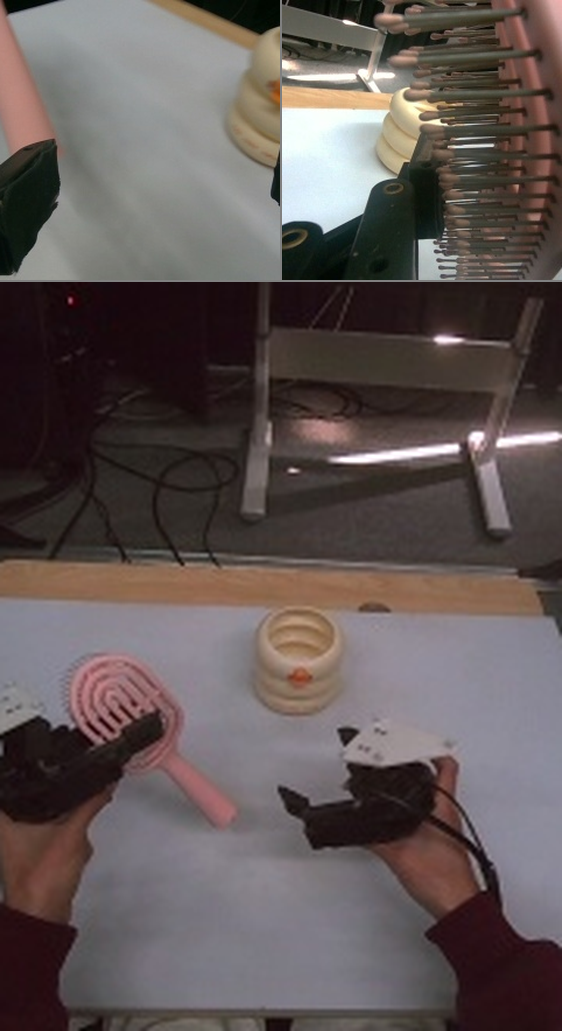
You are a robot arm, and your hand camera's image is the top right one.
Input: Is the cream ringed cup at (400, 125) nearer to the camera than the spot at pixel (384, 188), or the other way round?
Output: spot at pixel (384, 188)
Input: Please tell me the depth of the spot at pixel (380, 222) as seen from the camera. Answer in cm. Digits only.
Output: 6.4
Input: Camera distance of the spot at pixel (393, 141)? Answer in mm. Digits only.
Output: 331
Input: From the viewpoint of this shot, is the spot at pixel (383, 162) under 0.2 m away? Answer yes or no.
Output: no
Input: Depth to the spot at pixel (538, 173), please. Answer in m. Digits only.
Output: 0.057
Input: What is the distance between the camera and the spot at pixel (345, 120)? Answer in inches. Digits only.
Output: 16.3
